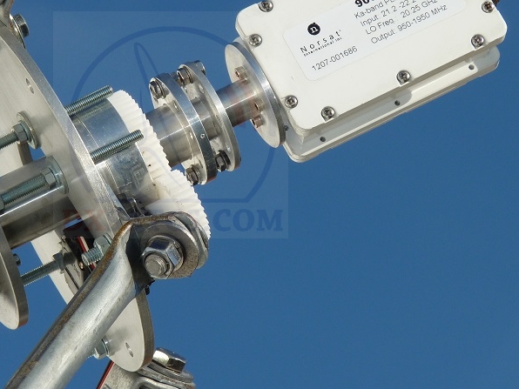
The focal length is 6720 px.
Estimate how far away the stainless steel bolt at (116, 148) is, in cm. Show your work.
Opposite edges: (92, 159), (142, 133)
Actual size ≈ 2.3 cm
Size in the image = sqrt((142 - 92)^2 + (159 - 133)^2) = 56 px
Distance from the camera = focal length * actual size / size in the image = 6720 * 2.3 / 56 = 276.0 cm
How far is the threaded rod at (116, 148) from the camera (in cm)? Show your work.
Opposite edges: (91, 158), (142, 134)
Actual size ≈ 2.3 cm
Size in the image = sqrt((142 - 91)^2 + (158 - 134)^2) = 56 px
Distance from the camera = focal length * actual size / size in the image = 6720 * 2.3 / 56 = 276.0 cm
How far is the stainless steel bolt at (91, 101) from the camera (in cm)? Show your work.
Opposite edges: (66, 112), (112, 89)
Actual size ≈ 2.1 cm
Size in the image = sqrt((112 - 66)^2 + (112 - 89)^2) = 51 px
Distance from the camera = focal length * actual size / size in the image = 6720 * 2.1 / 51 = 276.7 cm
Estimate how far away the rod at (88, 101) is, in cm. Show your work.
Opposite edges: (66, 112), (112, 89)
Actual size ≈ 2.1 cm
Size in the image = sqrt((112 - 66)^2 + (112 - 89)^2) = 51 px
Distance from the camera = focal length * actual size / size in the image = 6720 * 2.1 / 51 = 276.7 cm
